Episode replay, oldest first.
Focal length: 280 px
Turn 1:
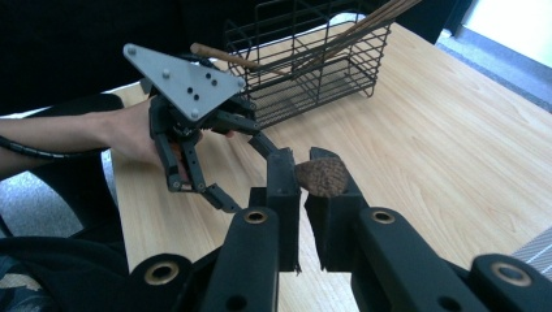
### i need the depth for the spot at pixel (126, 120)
29.6 cm

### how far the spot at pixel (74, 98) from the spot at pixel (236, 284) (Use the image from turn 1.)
144.3 cm

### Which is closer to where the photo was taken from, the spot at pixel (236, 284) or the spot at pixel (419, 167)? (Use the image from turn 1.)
the spot at pixel (236, 284)

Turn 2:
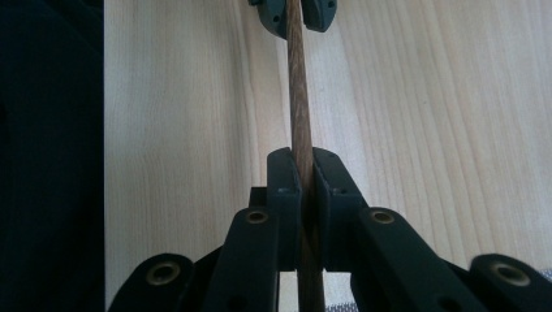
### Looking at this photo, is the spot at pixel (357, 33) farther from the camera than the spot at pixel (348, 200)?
yes

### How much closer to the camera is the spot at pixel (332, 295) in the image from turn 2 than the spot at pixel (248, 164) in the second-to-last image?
21.4 cm

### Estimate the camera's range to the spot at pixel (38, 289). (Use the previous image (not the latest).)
29.0 cm

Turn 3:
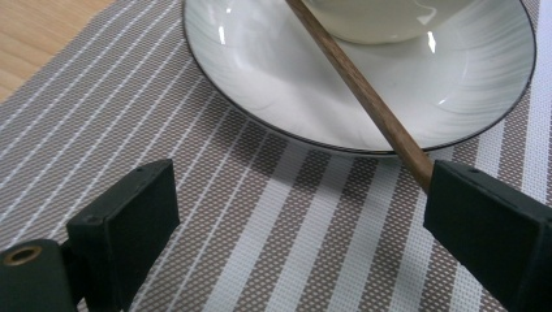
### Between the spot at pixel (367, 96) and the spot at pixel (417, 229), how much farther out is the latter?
2.0 cm

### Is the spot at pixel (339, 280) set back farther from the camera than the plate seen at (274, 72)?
no

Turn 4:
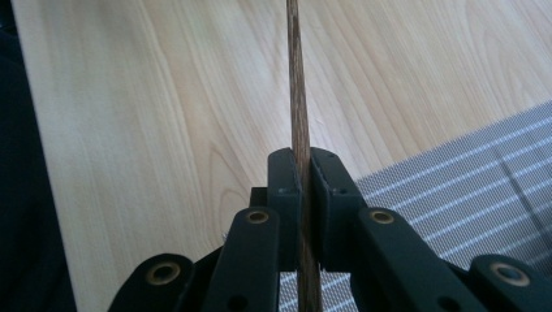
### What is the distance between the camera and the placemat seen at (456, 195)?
18.6 cm

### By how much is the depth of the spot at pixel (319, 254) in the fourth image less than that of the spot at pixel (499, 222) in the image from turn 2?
9.7 cm

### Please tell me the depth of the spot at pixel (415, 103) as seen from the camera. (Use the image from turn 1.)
43.8 cm

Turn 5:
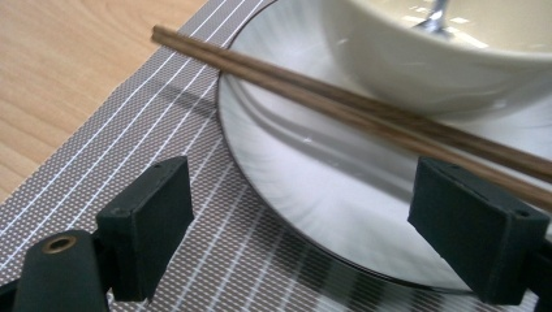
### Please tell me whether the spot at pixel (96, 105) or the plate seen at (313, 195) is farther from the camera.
the spot at pixel (96, 105)

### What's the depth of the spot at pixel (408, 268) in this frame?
9.8 cm

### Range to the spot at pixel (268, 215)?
13.1 cm

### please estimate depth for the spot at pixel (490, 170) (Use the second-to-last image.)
19.3 cm

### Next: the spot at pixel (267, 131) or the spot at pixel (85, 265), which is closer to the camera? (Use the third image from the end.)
the spot at pixel (85, 265)

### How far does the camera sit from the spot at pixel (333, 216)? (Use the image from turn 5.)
12.0 cm

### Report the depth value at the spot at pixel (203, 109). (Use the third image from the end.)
15.4 cm

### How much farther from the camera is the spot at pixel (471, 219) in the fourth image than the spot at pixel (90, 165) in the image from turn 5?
3.8 cm

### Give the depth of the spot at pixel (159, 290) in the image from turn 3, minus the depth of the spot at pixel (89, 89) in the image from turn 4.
-7.2 cm

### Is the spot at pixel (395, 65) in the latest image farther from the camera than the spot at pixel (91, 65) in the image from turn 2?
no

